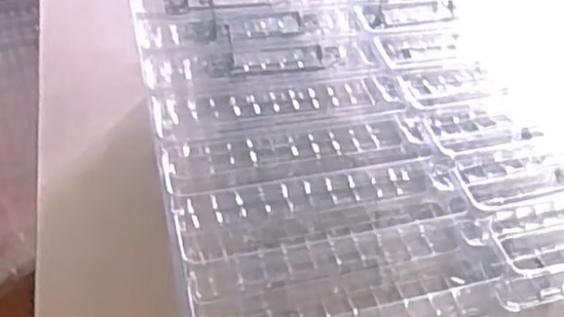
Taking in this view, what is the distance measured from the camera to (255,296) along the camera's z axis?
38.7 cm

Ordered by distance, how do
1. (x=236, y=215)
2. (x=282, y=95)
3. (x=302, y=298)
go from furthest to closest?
(x=282, y=95) → (x=236, y=215) → (x=302, y=298)

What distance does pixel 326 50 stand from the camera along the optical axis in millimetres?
577

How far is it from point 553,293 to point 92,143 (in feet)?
1.377

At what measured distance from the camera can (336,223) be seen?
16.73 inches

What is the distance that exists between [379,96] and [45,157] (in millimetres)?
303

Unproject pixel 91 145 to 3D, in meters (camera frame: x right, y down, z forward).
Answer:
(-0.159, -0.009, 0.640)

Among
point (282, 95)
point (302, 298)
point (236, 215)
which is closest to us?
point (302, 298)

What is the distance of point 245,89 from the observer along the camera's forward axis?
53.5 centimetres

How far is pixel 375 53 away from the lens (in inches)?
21.69

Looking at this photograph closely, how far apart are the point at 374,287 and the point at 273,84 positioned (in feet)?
0.663

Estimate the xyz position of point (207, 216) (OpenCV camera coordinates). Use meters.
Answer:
(-0.044, 0.037, 0.439)

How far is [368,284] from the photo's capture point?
0.392 meters

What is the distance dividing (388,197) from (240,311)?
0.408 ft

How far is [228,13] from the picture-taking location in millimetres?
611

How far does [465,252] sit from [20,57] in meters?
0.760

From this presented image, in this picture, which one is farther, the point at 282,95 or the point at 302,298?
the point at 282,95

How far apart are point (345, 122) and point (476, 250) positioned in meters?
0.136

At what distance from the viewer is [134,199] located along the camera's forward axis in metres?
0.572

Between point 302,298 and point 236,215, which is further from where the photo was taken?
point 236,215

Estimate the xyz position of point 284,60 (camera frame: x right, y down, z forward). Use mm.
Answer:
(4, -78, 582)

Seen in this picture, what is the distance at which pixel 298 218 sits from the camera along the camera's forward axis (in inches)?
17.09

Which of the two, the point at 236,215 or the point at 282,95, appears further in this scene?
the point at 282,95
